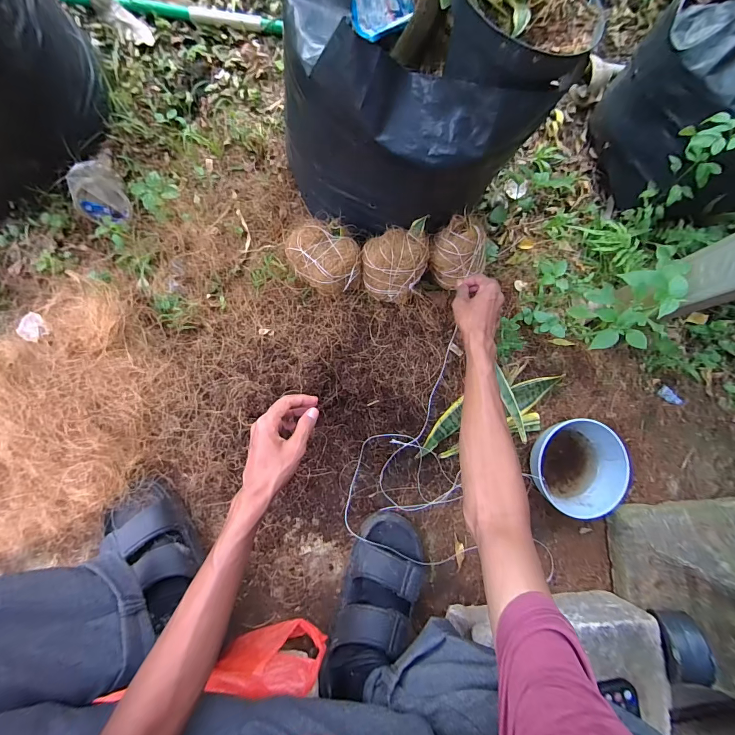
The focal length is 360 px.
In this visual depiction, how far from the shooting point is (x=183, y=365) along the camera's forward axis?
559 millimetres

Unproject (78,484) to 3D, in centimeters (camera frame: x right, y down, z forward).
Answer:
(-38.9, 15.8, 48.7)

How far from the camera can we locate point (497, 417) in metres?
0.43

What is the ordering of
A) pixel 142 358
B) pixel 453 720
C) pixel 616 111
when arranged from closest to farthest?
pixel 453 720, pixel 142 358, pixel 616 111

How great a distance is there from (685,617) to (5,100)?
1.16 m

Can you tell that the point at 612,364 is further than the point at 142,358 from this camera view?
Yes

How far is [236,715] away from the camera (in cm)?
37.9

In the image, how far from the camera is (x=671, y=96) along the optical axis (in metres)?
0.55

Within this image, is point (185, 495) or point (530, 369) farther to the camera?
point (530, 369)

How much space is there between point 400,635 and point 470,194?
62.1 centimetres

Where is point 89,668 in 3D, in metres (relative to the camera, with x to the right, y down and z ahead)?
(-0.275, 0.298, 0.357)

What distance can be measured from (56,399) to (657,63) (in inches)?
39.71

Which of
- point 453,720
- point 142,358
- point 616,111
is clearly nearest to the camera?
point 453,720

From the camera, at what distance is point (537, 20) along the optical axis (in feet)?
1.15

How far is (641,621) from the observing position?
51.5 cm

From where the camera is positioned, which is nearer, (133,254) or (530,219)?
(133,254)

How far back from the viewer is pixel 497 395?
0.45m

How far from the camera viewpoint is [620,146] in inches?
25.00

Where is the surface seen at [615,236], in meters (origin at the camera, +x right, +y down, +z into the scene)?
(0.426, -0.224, 0.619)

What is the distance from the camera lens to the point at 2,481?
0.51m

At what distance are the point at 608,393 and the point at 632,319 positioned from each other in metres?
0.18

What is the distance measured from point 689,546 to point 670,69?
2.396 feet

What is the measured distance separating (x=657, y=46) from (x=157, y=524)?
1032mm
